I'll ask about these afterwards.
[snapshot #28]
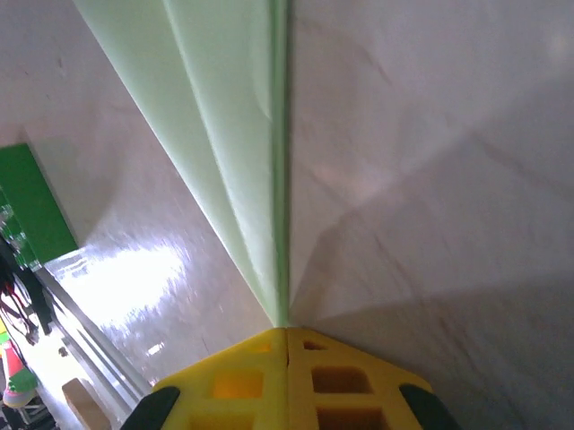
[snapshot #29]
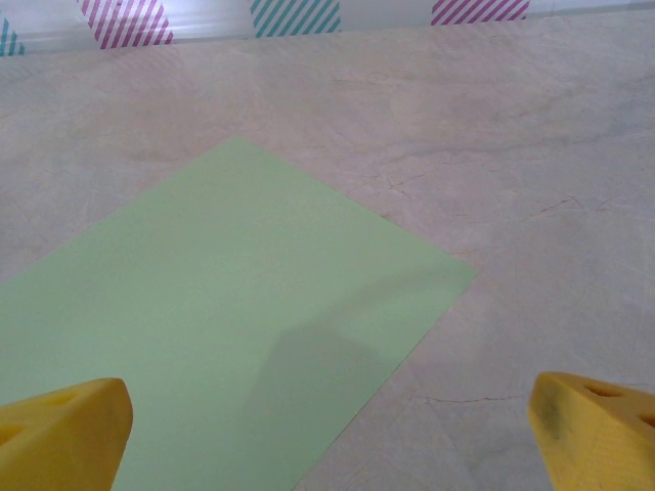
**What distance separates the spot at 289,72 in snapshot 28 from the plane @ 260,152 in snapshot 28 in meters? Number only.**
0.017

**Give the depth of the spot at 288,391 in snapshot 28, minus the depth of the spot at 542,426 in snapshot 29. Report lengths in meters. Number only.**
-0.028

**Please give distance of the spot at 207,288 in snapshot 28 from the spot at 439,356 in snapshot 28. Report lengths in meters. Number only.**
0.071

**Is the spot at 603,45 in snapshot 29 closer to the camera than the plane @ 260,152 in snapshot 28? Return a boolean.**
false

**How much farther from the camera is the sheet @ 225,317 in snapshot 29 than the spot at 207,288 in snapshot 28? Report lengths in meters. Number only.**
0.081

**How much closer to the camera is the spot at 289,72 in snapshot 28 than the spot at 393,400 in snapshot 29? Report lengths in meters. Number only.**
0.098

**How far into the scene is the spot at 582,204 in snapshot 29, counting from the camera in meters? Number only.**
0.219

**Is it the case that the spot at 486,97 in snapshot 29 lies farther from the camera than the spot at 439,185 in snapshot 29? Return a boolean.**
true

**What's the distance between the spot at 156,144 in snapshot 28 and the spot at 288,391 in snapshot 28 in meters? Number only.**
0.075

